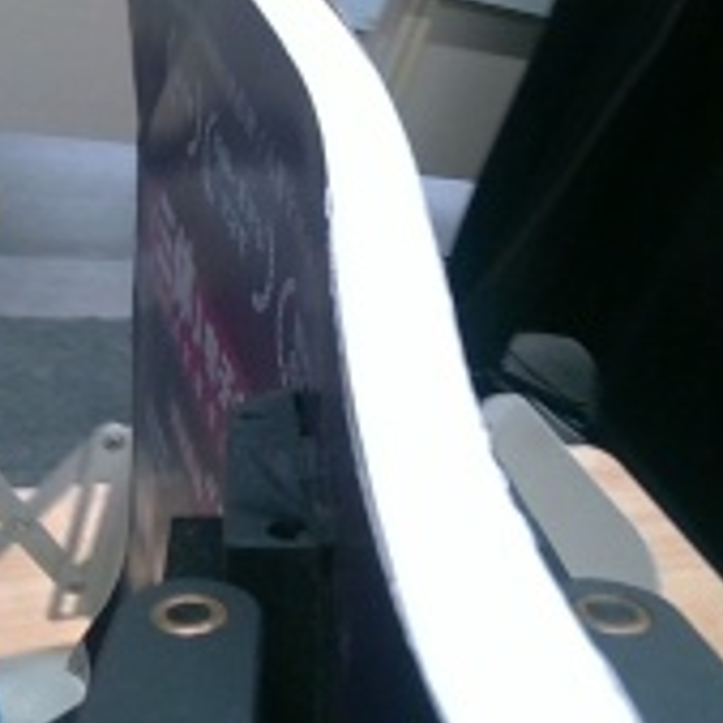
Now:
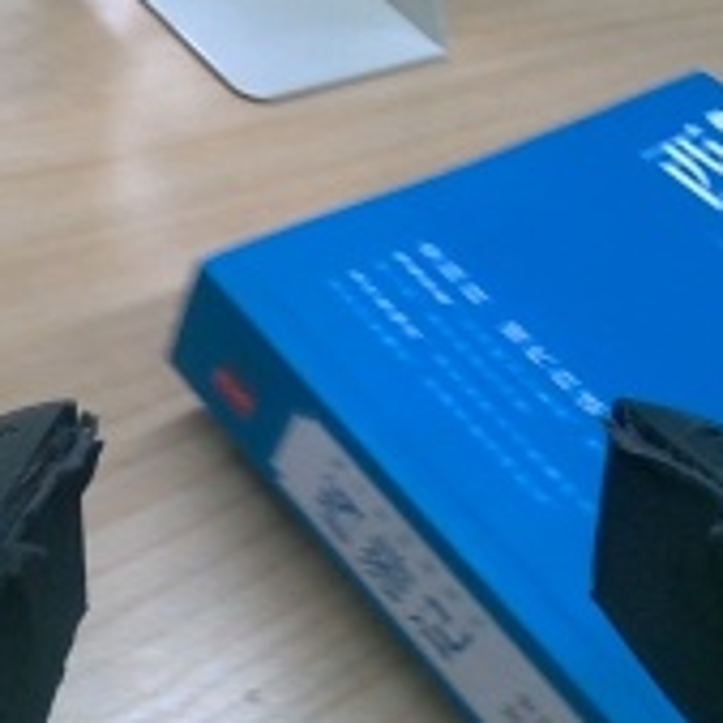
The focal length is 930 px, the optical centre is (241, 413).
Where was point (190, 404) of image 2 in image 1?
out of view
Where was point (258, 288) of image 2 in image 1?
out of view
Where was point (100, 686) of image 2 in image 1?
out of view
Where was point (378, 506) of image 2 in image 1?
out of view
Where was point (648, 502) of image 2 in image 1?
on the gripper
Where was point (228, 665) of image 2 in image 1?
out of view
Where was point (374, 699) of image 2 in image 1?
out of view
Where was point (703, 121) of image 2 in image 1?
out of view
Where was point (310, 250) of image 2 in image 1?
out of view
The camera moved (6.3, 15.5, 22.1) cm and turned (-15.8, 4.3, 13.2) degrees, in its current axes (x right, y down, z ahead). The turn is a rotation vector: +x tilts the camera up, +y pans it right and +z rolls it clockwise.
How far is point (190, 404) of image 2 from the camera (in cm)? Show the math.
In image 1: out of view, so can't triangulate
Depth ≈ 20.9 cm
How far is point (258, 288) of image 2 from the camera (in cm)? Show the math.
In image 1: out of view, so can't triangulate
Depth ≈ 17.0 cm
